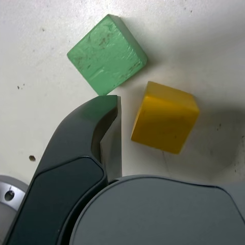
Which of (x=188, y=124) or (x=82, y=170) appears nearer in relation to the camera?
(x=82, y=170)

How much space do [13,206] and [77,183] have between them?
0.789ft

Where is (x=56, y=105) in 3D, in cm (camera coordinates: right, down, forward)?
(-6.8, -1.7, 20.1)

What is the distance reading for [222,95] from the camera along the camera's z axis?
0.563ft

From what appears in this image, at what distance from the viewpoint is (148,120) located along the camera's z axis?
0.475 ft

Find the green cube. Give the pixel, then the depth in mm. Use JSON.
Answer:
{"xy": [107, 54], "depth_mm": 139}

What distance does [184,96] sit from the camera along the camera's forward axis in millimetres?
161

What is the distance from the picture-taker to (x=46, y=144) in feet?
0.739

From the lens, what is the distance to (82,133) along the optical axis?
8.5 centimetres

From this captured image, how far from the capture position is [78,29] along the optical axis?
0.541 ft

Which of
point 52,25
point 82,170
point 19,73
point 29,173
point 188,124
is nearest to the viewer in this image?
point 82,170

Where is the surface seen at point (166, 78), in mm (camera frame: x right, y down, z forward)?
(38, -38, 172)

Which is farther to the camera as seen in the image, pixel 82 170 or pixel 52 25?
pixel 52 25

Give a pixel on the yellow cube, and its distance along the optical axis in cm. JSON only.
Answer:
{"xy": [164, 124], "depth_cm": 14.4}

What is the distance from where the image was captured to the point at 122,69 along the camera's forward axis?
0.142 metres

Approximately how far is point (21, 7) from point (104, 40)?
0.089 m

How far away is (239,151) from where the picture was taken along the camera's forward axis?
0.629 feet

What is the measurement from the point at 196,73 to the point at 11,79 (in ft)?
0.574

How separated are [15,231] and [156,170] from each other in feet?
0.575
